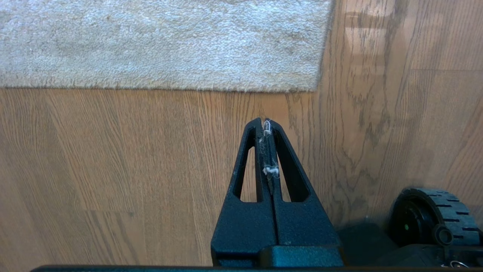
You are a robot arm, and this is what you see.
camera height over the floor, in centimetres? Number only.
42.7
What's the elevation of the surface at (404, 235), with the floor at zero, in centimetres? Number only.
6.4
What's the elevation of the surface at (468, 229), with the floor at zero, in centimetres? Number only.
12.2
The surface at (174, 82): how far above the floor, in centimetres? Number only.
1.7
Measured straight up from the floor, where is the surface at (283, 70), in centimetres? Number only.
2.4
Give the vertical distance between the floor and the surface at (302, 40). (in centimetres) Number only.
1.8
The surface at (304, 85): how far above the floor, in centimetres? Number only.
1.9
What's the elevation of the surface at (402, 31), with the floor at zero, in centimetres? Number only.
0.0
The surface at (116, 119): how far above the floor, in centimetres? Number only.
0.0
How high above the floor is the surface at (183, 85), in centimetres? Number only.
1.8
